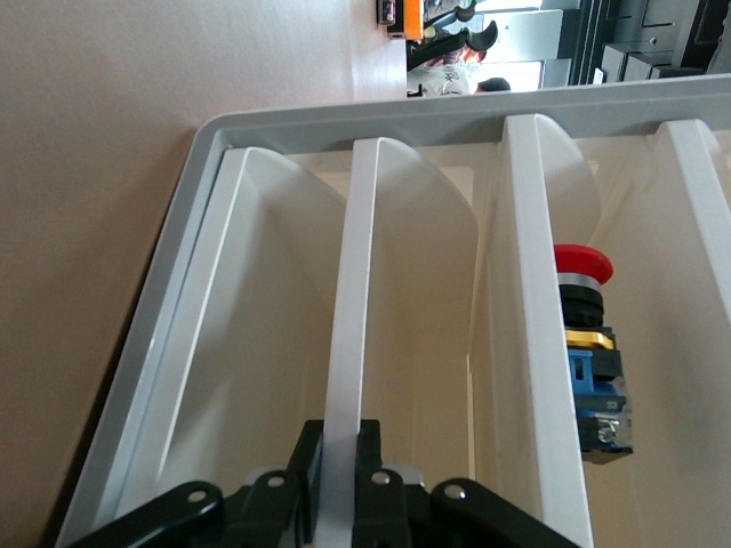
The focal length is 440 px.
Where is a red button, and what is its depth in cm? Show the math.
Location: (575, 259)
Edge pixels: (580, 273), (587, 246)
Size in pixels = √((587 - 580)² + (273 - 246)²) = 28 px
Physical size ≈ 1.1 cm
Distance = focal length × physical size / size in pixels = 440 × 1.1 / 28 = 17.3 cm
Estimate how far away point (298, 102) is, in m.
0.363
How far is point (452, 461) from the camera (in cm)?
38.0
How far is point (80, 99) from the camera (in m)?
0.146
